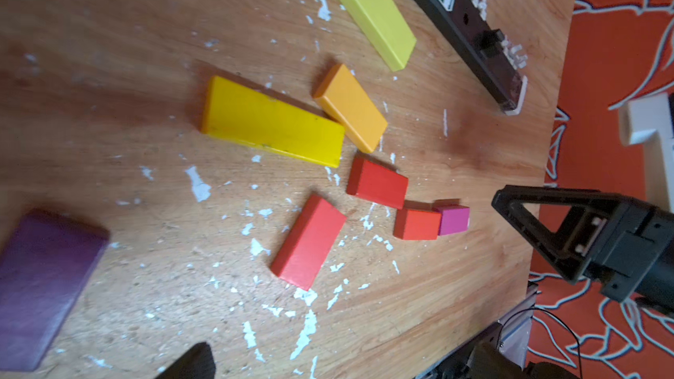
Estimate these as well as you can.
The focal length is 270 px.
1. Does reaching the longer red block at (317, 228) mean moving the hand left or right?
left
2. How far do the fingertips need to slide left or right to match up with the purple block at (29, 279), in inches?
5.0 left
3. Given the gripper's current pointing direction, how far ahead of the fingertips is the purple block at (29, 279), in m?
0.022
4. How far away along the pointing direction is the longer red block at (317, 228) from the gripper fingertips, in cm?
10.3
